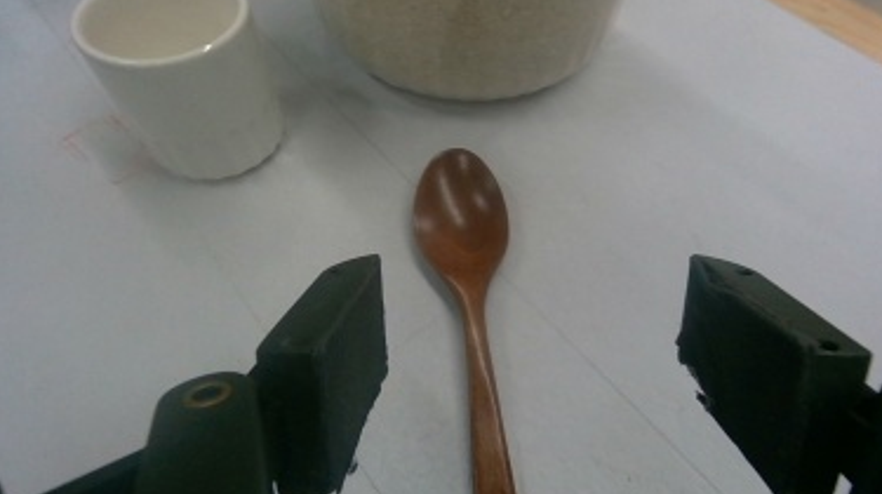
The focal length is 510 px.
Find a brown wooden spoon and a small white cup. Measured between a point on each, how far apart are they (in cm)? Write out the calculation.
Brown wooden spoon: at (471, 299), depth ≈ 20.8 cm
Small white cup: at (179, 69), depth ≈ 18.6 cm
Difference in the image plane ≈ 13.7 cm
Depth difference = 20.8 - 18.6 = 2.2 cm
Total distance = sqrt(difference in the image plane^2 + depth difference^2) = sqrt(13.7^2 + 2.2^2) = 13.9 cm
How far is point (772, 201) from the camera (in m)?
0.258
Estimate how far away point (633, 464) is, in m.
0.188
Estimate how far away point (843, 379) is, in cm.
6.9
